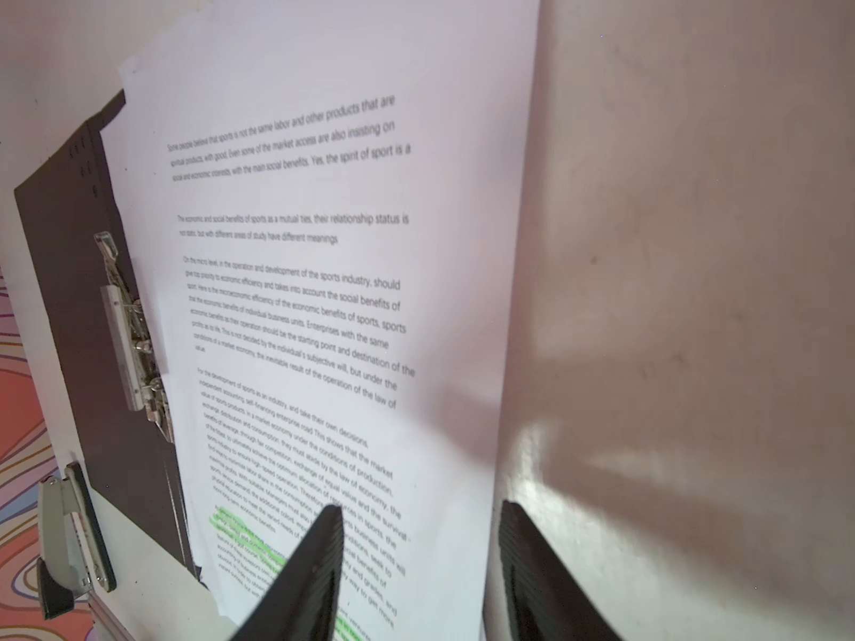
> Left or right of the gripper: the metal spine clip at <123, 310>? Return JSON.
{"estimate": "left"}
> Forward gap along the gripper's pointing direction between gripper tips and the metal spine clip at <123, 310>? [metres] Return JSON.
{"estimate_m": 0.160}
